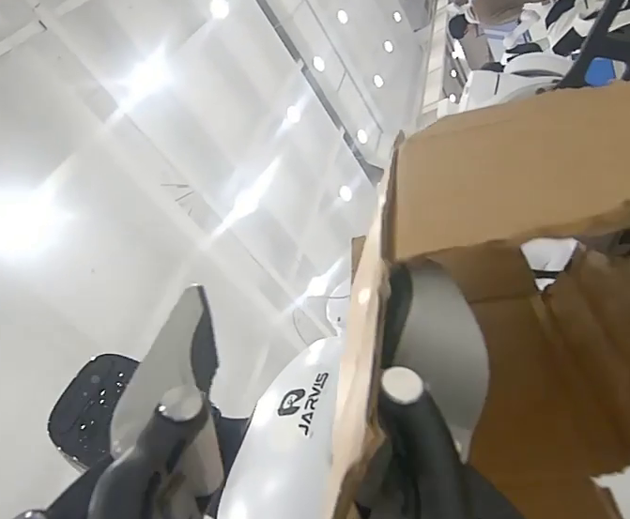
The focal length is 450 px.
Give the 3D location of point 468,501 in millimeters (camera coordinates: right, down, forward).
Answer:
(25, 39, 71)

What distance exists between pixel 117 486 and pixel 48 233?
420.9 centimetres

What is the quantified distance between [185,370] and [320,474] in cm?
32.2

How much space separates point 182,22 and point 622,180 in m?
5.81

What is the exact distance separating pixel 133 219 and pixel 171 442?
174.31 inches

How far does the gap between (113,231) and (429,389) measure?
4.34 meters

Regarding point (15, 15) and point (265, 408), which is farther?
point (15, 15)

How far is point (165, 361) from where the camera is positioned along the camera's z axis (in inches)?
4.16

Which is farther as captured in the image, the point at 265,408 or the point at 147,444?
the point at 265,408

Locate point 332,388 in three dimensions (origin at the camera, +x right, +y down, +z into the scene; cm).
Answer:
(2.4, 12.6, 43.8)

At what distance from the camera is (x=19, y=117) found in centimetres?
368.4

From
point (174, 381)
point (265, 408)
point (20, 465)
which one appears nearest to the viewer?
point (174, 381)

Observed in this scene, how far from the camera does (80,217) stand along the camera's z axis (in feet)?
12.62

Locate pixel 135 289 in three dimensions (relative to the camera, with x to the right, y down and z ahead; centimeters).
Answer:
(-160.8, 27.9, 405.8)

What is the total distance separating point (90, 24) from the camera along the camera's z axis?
4275 millimetres

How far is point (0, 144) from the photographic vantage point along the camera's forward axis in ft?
11.62

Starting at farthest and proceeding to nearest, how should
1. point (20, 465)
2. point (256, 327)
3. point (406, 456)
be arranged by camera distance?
point (256, 327) → point (20, 465) → point (406, 456)

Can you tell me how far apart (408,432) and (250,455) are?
399 mm

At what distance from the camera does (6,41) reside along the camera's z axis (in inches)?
144.68

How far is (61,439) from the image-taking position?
0.51m

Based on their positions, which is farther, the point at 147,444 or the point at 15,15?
the point at 15,15

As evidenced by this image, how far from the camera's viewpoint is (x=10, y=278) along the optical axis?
11.220 ft

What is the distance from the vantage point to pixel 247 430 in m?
0.47
